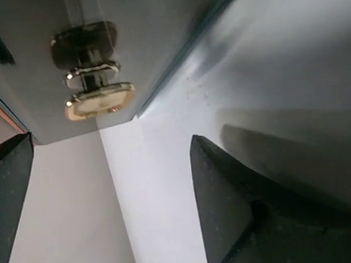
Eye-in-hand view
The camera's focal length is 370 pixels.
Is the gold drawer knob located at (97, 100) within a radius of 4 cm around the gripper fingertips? yes
